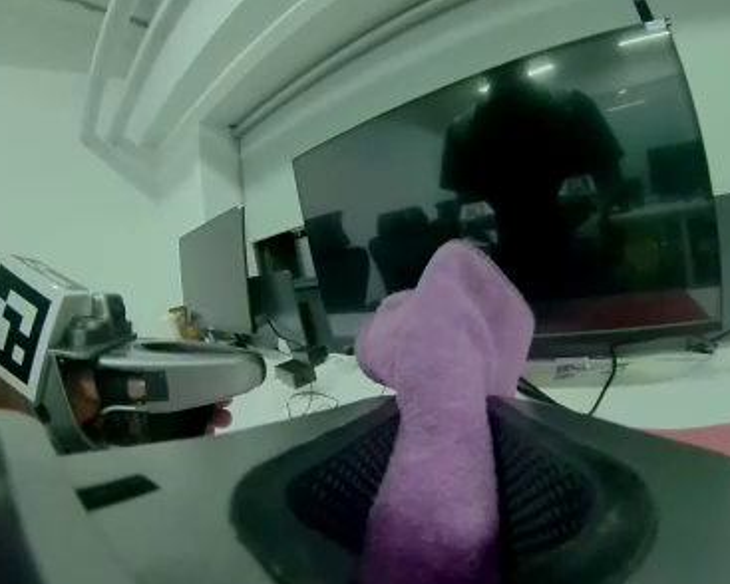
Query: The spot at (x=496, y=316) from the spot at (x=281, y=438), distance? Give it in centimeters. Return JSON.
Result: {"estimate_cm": 8}
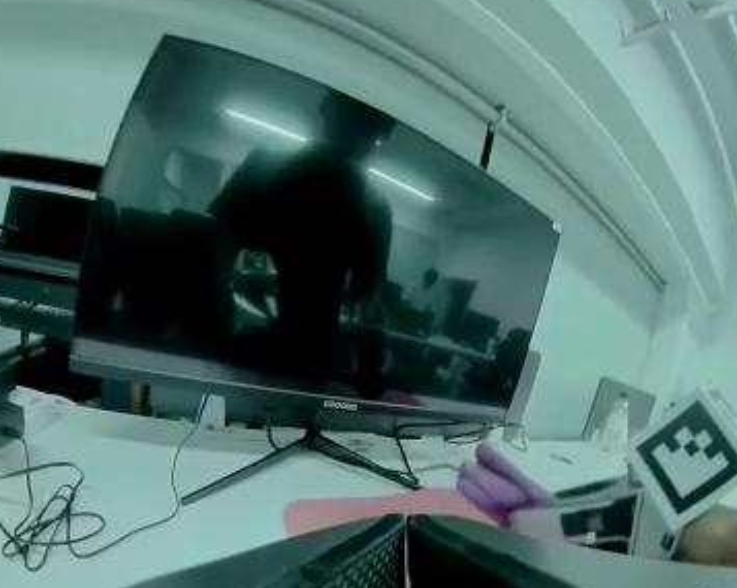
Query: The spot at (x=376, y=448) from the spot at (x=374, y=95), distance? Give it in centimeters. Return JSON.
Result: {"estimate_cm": 88}
